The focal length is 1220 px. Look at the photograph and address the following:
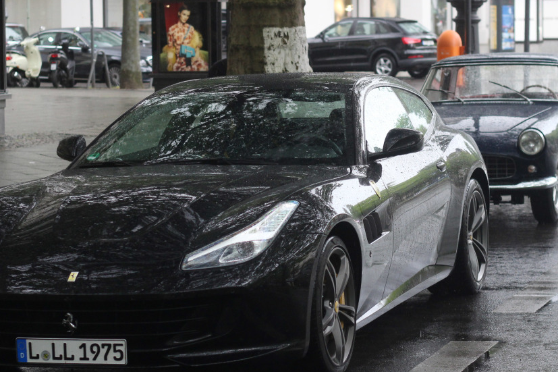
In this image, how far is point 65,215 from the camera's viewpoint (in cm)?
527

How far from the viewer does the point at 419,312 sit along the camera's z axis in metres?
6.92

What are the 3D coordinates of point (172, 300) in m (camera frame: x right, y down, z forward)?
(-0.42, 0.45, 4.84)

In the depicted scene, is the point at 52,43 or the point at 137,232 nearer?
the point at 137,232

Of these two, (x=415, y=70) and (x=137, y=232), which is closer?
(x=137, y=232)

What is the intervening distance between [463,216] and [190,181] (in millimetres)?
2195

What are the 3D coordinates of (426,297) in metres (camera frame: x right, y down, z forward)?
(0.89, 0.67, 7.39)

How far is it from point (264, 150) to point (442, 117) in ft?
15.3

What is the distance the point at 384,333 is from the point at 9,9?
143 feet

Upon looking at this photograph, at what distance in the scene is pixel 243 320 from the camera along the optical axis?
4.92m

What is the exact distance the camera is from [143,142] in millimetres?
6291

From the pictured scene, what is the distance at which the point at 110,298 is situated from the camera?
483cm

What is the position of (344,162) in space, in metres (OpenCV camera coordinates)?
(0.32, -0.11, 5.93)

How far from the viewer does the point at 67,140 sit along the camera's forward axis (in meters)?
6.56

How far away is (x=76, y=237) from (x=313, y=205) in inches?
39.9

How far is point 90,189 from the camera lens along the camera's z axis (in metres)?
5.59

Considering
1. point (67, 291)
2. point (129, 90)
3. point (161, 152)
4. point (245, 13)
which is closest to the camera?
point (67, 291)

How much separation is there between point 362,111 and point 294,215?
1.23 meters

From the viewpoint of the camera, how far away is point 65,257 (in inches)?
196

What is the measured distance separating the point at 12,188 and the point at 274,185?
4.29 feet

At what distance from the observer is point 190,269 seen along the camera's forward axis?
4887 mm

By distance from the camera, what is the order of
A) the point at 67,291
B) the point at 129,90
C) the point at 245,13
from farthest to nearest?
the point at 129,90 → the point at 245,13 → the point at 67,291
